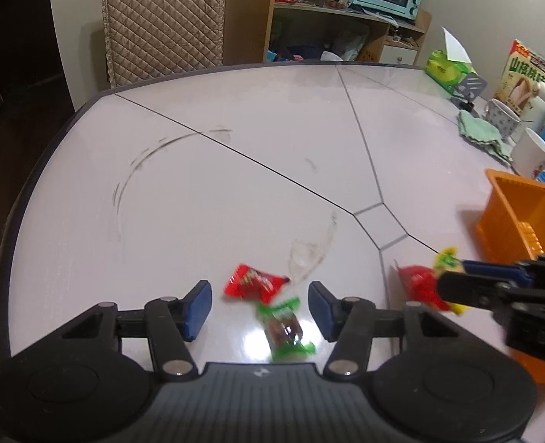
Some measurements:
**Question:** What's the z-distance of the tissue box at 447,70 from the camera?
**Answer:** 56.4 centimeters

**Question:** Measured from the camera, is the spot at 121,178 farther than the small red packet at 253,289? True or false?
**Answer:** true

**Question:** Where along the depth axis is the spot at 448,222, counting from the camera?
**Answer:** 29.1 centimeters

